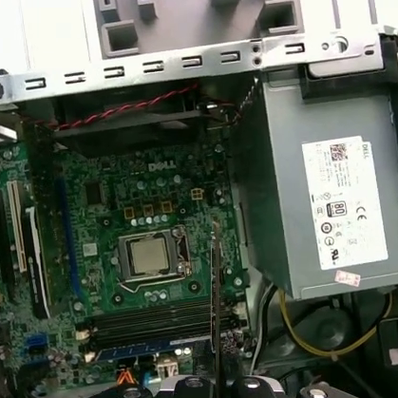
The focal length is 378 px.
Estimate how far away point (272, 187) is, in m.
0.24
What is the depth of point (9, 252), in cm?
35.7
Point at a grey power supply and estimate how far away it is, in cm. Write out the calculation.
Location: (336, 196)
Endpoints: (312, 103), (338, 293)
Size in the image = sqrt((338 - 312)**2 + (293 - 103)**2) = 192 px
Physical size ~ 11.7 cm
Distance = focal length * physical size / size in the image = 378 * 11.7 / 192 = 23.0 cm
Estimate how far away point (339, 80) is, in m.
0.22
